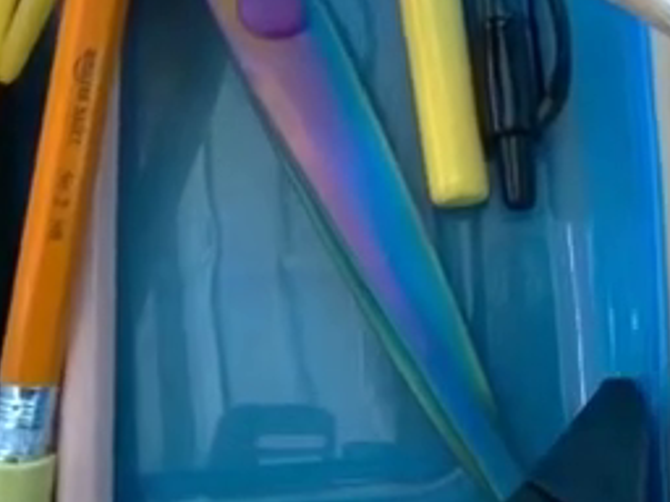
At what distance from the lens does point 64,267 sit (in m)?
0.13

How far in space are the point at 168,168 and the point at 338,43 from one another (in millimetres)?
33

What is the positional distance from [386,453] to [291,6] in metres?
0.07

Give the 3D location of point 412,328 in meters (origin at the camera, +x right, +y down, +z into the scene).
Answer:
(0.012, 0.012, 0.128)

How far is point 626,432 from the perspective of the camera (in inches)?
3.17

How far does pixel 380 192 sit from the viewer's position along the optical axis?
5.18 inches

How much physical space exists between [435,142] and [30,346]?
0.208ft

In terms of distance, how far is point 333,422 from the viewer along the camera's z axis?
0.13 metres

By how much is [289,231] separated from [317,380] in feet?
0.08

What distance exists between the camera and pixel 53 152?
0.422 ft

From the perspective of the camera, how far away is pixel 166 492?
137 millimetres

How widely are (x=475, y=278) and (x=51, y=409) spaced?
0.208 feet

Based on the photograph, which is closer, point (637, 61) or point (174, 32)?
point (637, 61)

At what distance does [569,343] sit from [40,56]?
9.0 cm

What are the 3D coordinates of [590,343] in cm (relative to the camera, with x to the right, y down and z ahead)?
(3.9, 1.4, 12.5)

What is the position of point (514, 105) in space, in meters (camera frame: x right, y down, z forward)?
(0.028, -0.023, 0.129)

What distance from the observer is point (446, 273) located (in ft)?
0.43

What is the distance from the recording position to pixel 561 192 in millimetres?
130

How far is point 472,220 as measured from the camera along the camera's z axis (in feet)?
0.44
